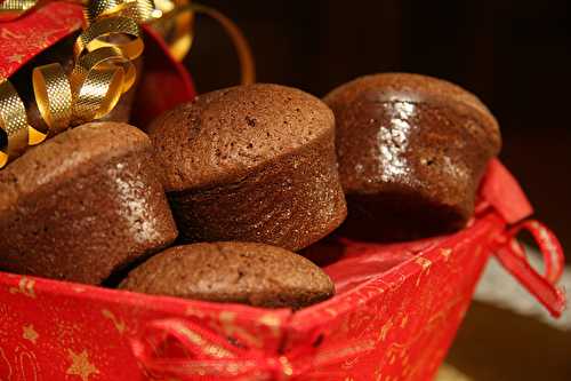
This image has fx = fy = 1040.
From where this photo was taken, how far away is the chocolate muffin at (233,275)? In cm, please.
34.3 cm

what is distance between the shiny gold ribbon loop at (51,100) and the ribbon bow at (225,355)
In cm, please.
13.0 cm

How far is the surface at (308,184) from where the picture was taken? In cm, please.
41.6 cm

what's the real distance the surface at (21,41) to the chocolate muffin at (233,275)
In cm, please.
14.5 cm

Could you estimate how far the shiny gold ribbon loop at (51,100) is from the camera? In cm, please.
39.0 cm

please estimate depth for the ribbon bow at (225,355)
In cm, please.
31.9 cm

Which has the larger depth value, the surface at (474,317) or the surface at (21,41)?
the surface at (474,317)

